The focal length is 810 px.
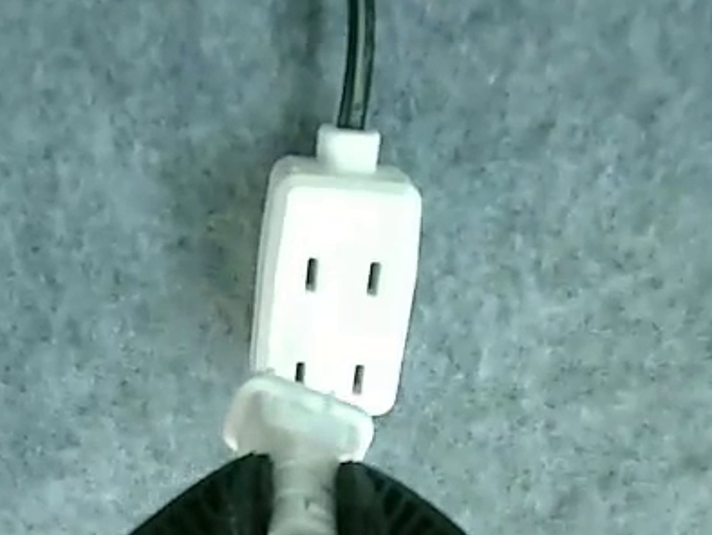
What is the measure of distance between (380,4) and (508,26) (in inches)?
0.97

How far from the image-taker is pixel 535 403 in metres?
0.184

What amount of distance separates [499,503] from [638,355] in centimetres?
4.8

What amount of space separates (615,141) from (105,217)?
0.341 feet

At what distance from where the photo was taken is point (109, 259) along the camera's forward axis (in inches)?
6.67

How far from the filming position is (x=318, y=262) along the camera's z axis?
0.493ft

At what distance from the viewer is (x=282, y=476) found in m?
0.125

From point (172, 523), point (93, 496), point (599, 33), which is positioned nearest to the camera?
point (172, 523)

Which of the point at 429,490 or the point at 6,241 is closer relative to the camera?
the point at 6,241

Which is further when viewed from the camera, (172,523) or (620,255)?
(620,255)

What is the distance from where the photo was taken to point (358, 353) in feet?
0.512

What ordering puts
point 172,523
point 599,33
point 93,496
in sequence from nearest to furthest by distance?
point 172,523
point 599,33
point 93,496

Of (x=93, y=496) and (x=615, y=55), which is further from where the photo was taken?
(x=93, y=496)

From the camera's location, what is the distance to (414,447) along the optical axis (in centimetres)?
18.6

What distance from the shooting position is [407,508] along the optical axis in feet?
0.370

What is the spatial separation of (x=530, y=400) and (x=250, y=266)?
70 millimetres

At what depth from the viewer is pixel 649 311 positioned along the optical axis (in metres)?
0.179

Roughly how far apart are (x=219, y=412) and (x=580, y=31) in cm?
10.9

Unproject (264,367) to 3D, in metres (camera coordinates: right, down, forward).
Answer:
(-0.018, 0.019, 0.155)

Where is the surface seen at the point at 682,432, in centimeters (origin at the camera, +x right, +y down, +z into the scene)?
(7.6, 3.9, 18.9)

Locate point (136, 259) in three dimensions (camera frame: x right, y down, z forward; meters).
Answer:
(-0.046, -0.002, 0.170)

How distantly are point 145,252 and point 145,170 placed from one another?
1.7 cm

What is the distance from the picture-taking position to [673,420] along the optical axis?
188 millimetres
